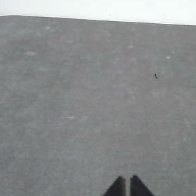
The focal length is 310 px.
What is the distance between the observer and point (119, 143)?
0.332 metres

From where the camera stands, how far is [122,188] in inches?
4.21

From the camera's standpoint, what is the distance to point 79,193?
0.272 m

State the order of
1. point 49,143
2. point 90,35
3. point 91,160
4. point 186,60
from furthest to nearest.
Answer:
1. point 90,35
2. point 186,60
3. point 49,143
4. point 91,160

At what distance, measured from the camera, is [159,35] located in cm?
63.7

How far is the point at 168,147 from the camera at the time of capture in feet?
1.070

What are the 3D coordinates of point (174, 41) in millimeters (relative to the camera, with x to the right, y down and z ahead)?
(151, -111, 606)

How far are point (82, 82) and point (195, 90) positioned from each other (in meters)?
0.165

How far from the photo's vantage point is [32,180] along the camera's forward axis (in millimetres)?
286

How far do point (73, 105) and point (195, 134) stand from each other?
15.7cm

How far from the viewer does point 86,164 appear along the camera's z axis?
11.96 inches

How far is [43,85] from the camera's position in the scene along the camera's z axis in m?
0.441

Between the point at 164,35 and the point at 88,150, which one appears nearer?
the point at 88,150

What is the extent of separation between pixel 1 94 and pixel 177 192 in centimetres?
26.4

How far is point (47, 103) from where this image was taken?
1.318 feet

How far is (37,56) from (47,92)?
0.123 metres

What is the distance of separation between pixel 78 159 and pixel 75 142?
2.8 cm

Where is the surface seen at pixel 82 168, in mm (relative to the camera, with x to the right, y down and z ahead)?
(-15, 68, 299)

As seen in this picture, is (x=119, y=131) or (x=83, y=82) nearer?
(x=119, y=131)

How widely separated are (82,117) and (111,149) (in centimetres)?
6.9

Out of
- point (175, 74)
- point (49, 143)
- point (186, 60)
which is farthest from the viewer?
point (186, 60)

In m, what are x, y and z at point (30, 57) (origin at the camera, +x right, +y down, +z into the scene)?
(-0.110, -0.066, 0.525)

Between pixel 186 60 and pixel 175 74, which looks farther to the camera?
pixel 186 60
